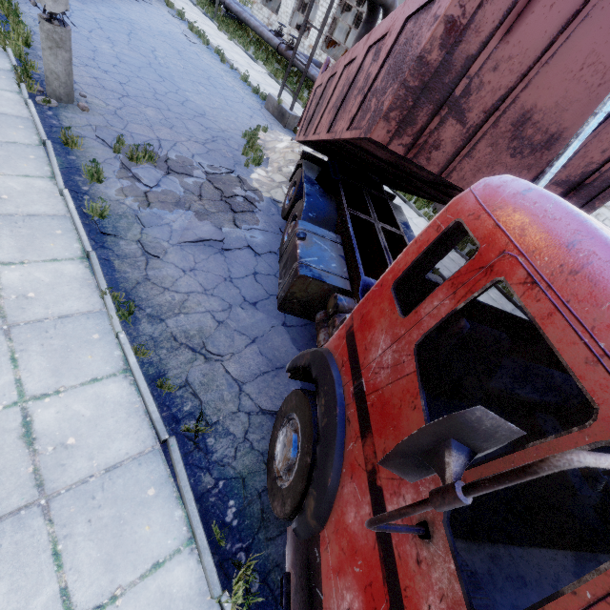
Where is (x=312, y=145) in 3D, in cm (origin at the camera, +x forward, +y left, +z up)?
(743, -17, 389)

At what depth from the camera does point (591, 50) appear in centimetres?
266

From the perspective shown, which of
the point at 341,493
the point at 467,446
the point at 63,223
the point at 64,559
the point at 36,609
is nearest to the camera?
the point at 467,446

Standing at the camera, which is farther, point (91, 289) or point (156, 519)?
point (91, 289)

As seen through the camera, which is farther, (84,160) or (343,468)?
(84,160)

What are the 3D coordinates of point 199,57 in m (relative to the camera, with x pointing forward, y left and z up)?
(13.94, 4.81, 11.30)

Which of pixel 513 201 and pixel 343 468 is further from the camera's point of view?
pixel 343 468

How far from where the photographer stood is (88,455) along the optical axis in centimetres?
307

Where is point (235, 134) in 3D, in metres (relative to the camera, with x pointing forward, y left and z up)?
(9.99, 2.26, 5.57)

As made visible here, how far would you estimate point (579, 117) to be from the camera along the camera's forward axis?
10.1 ft

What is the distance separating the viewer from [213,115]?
1023 centimetres

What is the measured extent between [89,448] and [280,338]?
9.29ft

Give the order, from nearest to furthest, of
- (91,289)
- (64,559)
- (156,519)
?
(64,559) < (156,519) < (91,289)

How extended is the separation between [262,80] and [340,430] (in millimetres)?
19318

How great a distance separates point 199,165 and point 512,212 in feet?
25.7

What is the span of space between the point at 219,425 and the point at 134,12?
19.3 metres

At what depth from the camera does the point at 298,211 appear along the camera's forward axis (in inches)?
239

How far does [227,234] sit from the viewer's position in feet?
20.7

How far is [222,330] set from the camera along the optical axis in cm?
471

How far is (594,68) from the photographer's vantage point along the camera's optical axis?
2762 mm

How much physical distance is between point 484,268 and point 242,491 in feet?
11.2

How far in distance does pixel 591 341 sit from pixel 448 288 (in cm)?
71

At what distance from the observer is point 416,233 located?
11.5m
